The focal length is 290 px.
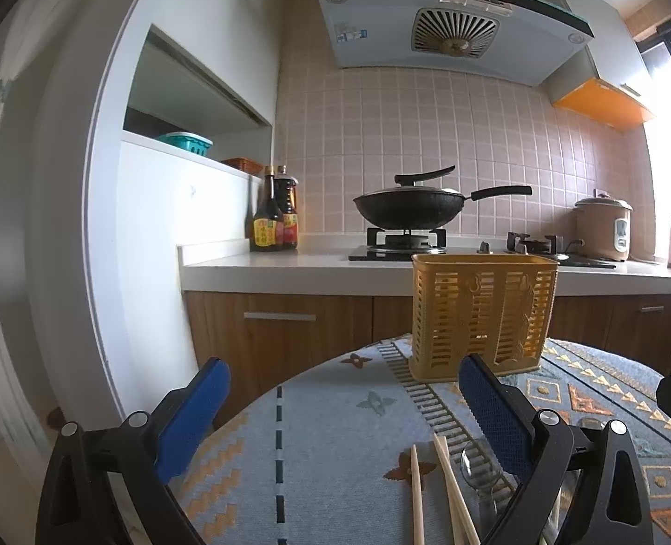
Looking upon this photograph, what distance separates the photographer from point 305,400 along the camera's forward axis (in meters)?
0.292

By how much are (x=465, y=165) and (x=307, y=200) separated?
63.8 centimetres

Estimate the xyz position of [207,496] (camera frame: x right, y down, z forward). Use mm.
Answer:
(-99, 169, 151)

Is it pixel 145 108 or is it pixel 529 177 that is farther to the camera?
pixel 529 177

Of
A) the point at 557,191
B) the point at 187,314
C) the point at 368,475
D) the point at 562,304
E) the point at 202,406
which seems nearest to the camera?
the point at 202,406

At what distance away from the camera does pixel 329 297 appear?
51.1 centimetres

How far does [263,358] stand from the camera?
55.6 centimetres

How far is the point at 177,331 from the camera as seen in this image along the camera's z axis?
0.529 m

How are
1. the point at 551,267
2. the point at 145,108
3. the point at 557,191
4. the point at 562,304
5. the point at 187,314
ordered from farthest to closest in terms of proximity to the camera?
the point at 557,191
the point at 145,108
the point at 187,314
the point at 562,304
the point at 551,267

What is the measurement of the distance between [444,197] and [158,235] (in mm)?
643

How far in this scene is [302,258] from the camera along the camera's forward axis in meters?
0.643

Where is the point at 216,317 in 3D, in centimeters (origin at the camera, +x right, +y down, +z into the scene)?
(-25.0, 9.3, 55.6)

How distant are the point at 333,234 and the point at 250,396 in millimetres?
682

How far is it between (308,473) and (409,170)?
1038mm

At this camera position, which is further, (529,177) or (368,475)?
(529,177)

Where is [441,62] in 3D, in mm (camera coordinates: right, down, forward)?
(427, -871, 882)

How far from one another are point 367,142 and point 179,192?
0.746 meters

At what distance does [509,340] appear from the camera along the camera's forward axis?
0.294 metres

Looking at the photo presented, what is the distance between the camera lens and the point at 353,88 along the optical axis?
3.244 feet

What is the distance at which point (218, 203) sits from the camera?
2.294 ft

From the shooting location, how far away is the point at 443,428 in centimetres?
22.8

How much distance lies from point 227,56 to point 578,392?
3.458 ft
